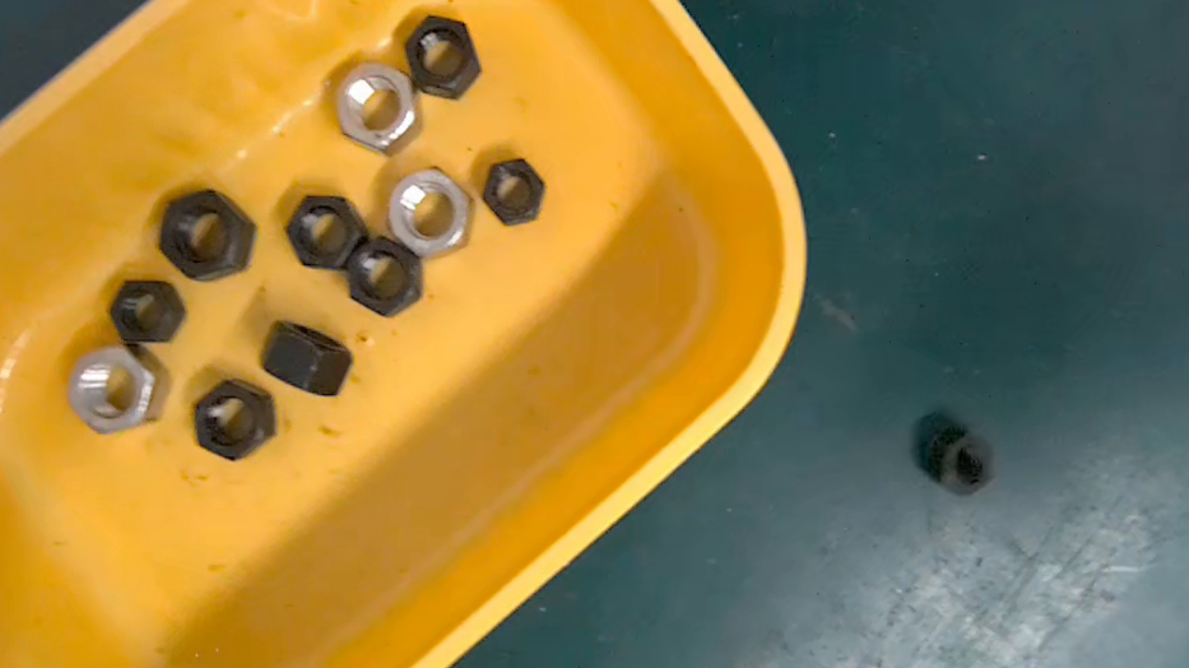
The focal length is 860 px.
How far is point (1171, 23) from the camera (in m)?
0.29
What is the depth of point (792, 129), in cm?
28.0
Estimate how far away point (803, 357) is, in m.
0.28
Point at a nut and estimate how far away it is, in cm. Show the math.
Location: (209, 233)
Edges: (159, 235), (252, 235)
Span in the image = 252 - 159 = 93 px
Physical span ≈ 2.8 cm
Distance = focal length × physical span / span in the image = 860 × 2.8 / 93 = 25.9 cm
